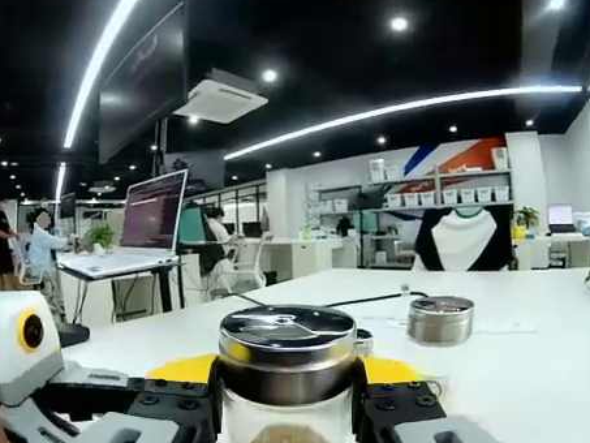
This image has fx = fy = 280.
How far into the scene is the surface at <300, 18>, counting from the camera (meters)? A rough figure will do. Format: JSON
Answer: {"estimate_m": 2.1}
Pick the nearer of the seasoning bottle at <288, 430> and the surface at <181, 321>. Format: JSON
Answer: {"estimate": "seasoning bottle at <288, 430>"}
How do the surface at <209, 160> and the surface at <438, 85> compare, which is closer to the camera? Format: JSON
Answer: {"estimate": "surface at <209, 160>"}
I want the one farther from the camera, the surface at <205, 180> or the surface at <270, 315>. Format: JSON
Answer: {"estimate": "surface at <205, 180>"}
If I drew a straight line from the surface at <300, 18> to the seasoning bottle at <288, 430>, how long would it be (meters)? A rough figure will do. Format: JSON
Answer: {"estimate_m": 2.9}
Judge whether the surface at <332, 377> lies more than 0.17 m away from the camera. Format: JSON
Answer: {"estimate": false}
